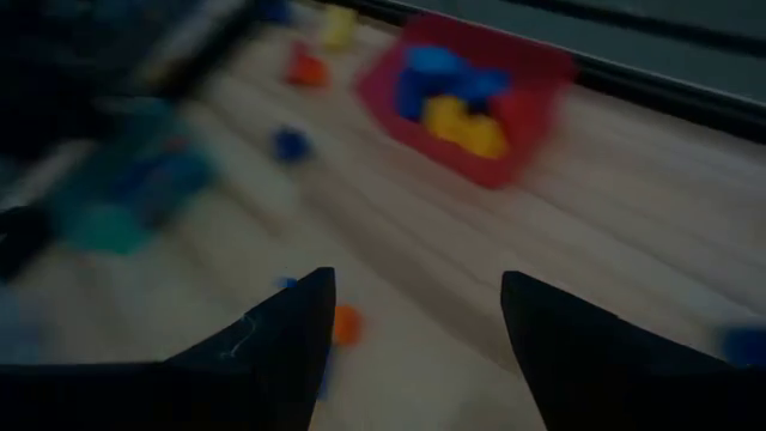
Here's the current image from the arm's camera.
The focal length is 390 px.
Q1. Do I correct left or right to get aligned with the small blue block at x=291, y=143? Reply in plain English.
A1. The side of the gripper that the small blue block at x=291, y=143 is on is the left.

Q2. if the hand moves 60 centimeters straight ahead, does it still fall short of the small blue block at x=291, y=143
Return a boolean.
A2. false

